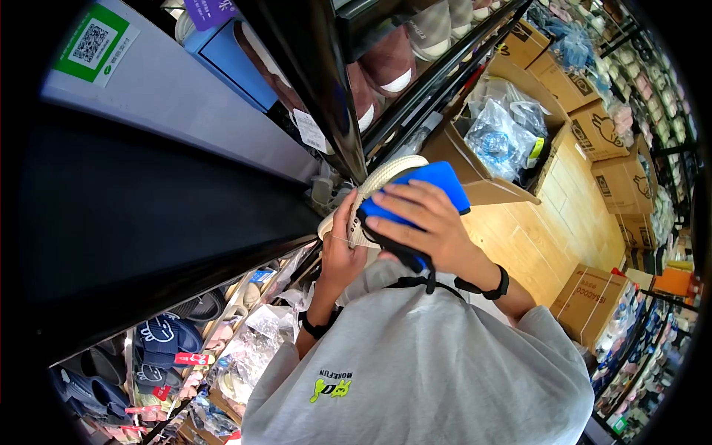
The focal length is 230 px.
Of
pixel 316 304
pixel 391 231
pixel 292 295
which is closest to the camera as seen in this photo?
pixel 391 231

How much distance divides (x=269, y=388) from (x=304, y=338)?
0.161 meters

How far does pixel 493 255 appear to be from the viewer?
5.006ft

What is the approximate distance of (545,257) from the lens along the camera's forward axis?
5.005 ft

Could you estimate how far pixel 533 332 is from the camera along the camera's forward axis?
10.58 inches

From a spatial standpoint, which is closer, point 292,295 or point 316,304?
point 316,304

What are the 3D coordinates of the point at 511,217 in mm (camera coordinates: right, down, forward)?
(1157, -54, 1510)

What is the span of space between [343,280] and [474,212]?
4.655 ft

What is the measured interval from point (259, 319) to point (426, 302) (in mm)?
695

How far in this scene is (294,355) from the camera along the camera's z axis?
1.178ft

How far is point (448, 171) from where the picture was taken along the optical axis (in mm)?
298

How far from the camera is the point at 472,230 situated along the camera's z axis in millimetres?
1517

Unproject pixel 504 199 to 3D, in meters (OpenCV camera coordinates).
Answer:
(0.613, -0.109, 0.851)

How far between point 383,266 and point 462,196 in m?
0.256

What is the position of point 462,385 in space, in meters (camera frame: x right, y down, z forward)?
(0.112, 0.182, 0.192)

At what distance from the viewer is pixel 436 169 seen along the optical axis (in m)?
0.296

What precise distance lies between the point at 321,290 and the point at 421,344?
196mm

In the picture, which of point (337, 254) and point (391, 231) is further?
point (337, 254)

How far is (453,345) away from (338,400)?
0.566 feet

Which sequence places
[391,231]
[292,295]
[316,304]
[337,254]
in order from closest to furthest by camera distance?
[391,231]
[337,254]
[316,304]
[292,295]

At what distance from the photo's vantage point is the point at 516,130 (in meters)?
0.704

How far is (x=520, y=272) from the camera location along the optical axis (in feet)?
4.932
